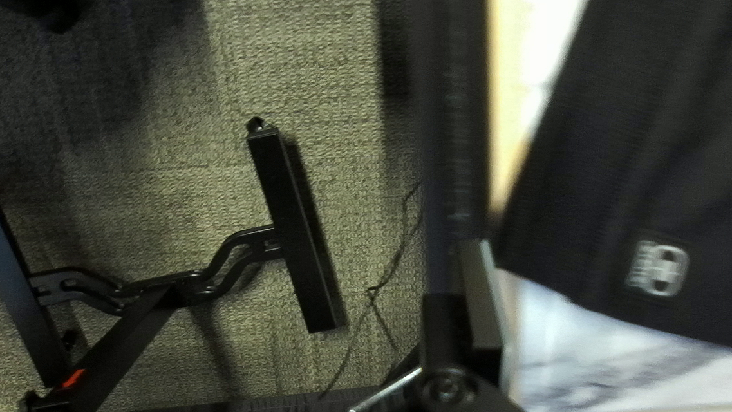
Please determine how far apart the spot at pixel 398,88 and the black rail at 452,76 are. In inches, please. Roughly 35.5 inches.
How much larger is the depth of the spot at pixel 154,70 than that of the spot at pixel 596,39 (inches)? Close to 35.0 inches.
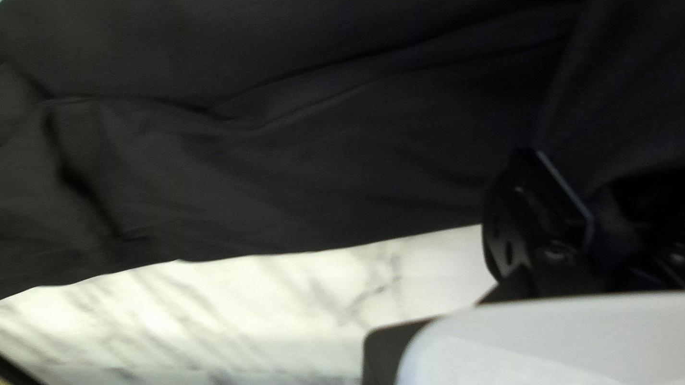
Please determine how far apart the spot at pixel 222,162 and the t-shirt at 283,102 are. In inches, please. Roughly 2.0 inches.
How much larger is the depth of the t-shirt at 283,102 than that of the spot at pixel 485,262 (inches)? Close to 4.4 inches.
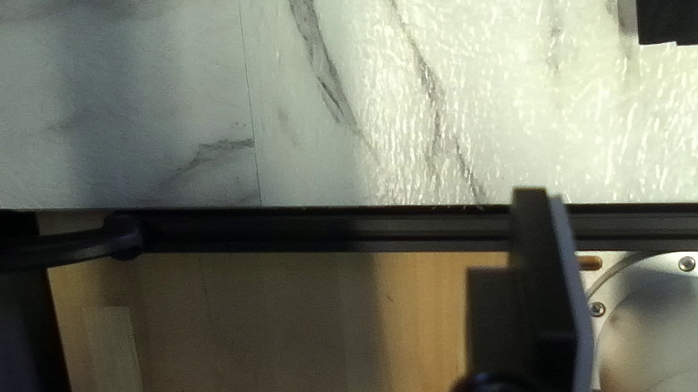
Please determine how far apart the wooden board at 296,336 and the spot at pixel 125,209 are. In inches, please. Roughly 4.9 inches.
